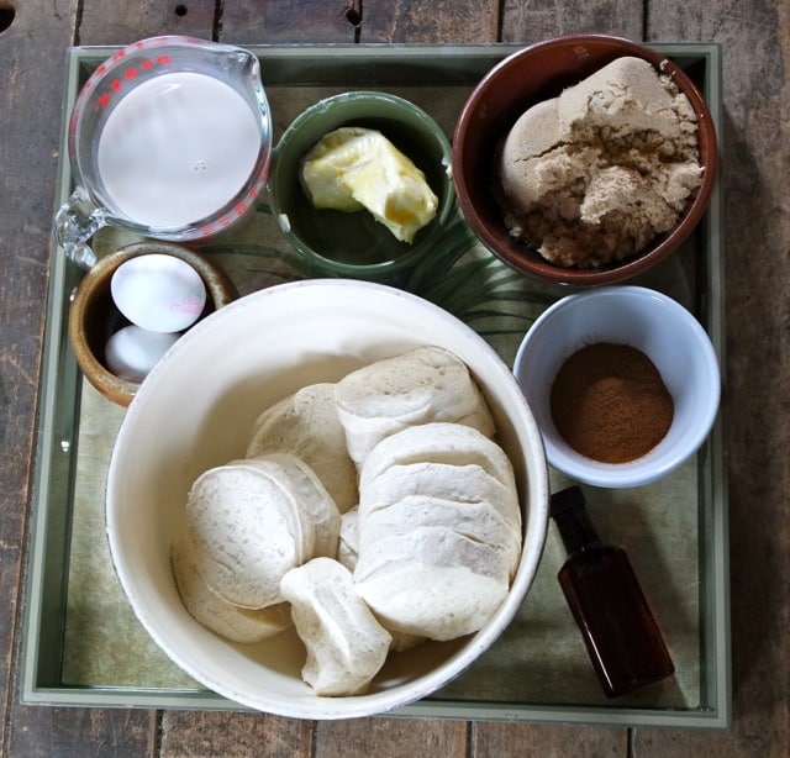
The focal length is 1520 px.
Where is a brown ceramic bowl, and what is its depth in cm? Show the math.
Pixel: (532, 89)
Endpoints: (470, 94), (693, 227)
Apparent span = √((693 − 470)² + (227 − 94)²) = 260 px
Actual span ≈ 14.8 cm
Distance = focal length × actual span ÷ apparent span = 1520 × 14.8 ÷ 260 = 86.5 cm
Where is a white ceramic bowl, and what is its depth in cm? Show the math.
Pixel: (217, 432)
Endpoints: (217, 691), (351, 284)
Apparent span = √((351 − 217)² + (691 − 284)²) = 428 px
Actual span ≈ 22.7 cm
Distance = focal length × actual span ÷ apparent span = 1520 × 22.7 ÷ 428 = 80.6 cm
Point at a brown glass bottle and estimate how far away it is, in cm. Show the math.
Pixel: (606, 603)
Endpoints: (559, 491), (641, 684)
Apparent span = √((641 − 559)² + (684 − 491)²) = 210 px
Actual span ≈ 12.1 cm
Distance = focal length × actual span ÷ apparent span = 1520 × 12.1 ÷ 210 = 87.6 cm
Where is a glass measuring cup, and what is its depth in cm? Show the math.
Pixel: (167, 145)
Endpoints: (61, 246), (253, 56)
Apparent span = √((253 − 61)² + (246 − 56)²) = 270 px
Actual span ≈ 16.2 cm
Distance = focal length × actual span ÷ apparent span = 1520 × 16.2 ÷ 270 = 91.2 cm
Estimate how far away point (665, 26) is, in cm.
95.6
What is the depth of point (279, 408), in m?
0.852
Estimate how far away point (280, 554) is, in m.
0.787
